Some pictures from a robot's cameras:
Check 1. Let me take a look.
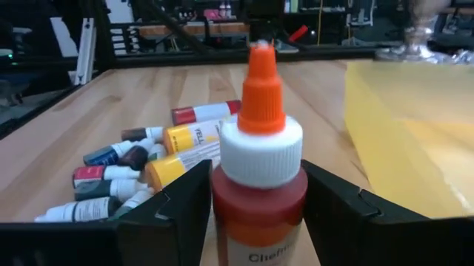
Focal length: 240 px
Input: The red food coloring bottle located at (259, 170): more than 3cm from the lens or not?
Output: yes
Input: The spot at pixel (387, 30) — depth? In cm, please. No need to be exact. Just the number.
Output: 453
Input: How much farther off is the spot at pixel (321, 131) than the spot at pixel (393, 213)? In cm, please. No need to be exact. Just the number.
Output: 21
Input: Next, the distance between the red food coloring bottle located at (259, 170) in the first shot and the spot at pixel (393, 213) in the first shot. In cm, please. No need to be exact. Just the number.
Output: 4
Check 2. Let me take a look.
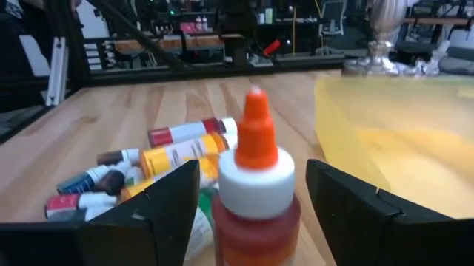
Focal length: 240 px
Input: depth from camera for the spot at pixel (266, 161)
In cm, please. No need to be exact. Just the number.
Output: 9
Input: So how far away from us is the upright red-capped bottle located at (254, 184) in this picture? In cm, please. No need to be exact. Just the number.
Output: 8
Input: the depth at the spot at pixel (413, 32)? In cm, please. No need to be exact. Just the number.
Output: 341
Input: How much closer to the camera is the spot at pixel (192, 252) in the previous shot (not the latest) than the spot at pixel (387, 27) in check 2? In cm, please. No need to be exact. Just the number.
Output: 38
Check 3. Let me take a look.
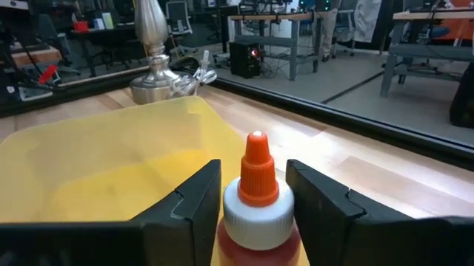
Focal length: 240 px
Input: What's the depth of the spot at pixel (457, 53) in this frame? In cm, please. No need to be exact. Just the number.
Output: 204
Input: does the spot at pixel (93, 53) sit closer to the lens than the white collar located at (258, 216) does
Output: no
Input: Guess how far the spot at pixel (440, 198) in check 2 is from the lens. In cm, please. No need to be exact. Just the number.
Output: 19
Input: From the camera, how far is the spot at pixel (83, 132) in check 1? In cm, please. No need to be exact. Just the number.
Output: 28
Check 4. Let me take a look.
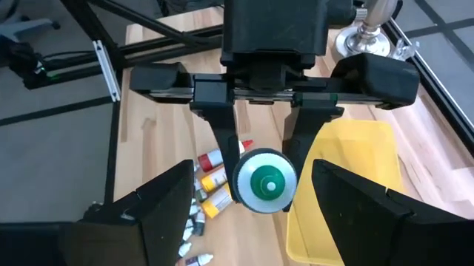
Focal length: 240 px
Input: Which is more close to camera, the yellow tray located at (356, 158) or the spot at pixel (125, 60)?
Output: yellow tray located at (356, 158)
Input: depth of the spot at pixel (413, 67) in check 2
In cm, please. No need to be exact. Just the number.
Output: 45
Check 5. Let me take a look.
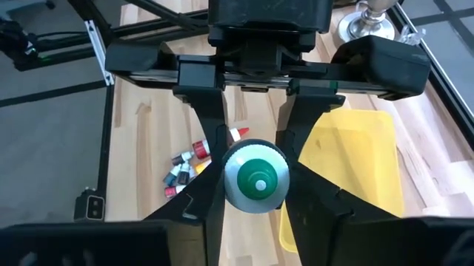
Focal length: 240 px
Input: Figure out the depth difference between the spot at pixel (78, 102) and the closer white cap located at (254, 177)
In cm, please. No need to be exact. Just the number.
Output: 157
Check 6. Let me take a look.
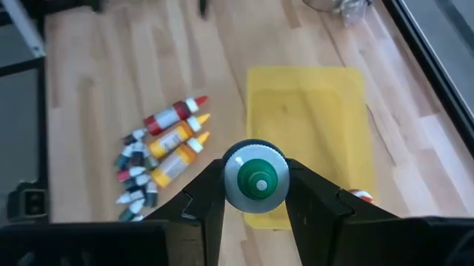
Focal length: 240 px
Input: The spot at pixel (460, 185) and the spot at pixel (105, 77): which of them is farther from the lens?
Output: spot at pixel (105, 77)
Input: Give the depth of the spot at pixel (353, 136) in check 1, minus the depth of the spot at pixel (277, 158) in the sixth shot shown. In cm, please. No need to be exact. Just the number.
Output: 15
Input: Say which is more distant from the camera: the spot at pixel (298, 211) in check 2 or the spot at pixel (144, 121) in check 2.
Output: spot at pixel (144, 121) in check 2
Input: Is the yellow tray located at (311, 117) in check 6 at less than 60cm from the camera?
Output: yes
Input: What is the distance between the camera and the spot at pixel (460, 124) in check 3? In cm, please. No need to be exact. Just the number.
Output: 196
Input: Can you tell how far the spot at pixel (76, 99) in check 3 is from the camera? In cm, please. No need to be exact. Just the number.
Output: 51
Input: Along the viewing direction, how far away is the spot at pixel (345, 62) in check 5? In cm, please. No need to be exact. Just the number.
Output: 16
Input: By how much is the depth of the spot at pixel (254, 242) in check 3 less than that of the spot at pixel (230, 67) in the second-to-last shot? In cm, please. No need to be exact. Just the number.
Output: 6
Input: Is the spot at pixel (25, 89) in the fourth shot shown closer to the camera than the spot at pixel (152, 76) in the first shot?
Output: no
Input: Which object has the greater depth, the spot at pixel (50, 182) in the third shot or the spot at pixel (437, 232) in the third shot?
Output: spot at pixel (50, 182) in the third shot
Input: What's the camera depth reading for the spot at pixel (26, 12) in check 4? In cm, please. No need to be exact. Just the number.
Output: 234
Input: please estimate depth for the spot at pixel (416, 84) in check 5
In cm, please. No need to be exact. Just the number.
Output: 13
